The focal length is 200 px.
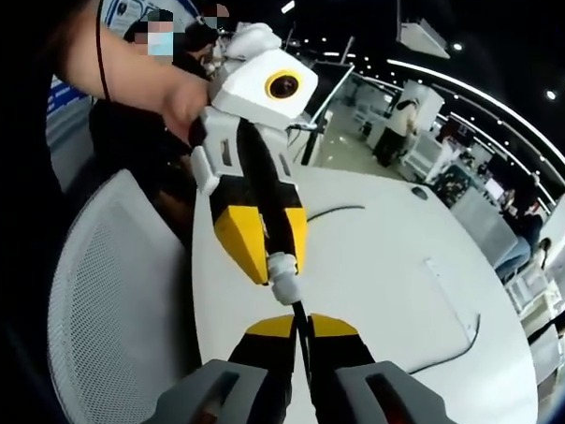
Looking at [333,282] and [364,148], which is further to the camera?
[364,148]

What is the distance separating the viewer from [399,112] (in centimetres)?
269.9

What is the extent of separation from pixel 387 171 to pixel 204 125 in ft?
11.56

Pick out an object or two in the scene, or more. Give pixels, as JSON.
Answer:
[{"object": "cable", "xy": [302, 327]}]

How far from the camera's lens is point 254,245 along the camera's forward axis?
11.2 centimetres

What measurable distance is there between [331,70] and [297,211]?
0.64m

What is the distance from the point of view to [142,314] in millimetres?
202

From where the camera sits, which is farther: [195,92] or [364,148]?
[364,148]

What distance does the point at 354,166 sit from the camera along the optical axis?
9.062 ft

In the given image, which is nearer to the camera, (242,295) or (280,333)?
(280,333)

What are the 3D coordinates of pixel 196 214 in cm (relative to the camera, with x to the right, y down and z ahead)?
(-18.2, 0.5, 39.4)

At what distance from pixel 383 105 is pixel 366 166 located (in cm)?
286.6

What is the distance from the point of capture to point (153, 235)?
11.59 inches

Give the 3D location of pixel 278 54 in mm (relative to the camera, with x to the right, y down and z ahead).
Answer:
(-5, -111, 107)

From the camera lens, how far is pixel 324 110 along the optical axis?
68.2cm

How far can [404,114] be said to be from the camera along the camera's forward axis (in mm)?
2633

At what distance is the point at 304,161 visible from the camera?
83.5 centimetres

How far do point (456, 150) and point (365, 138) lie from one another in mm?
2129
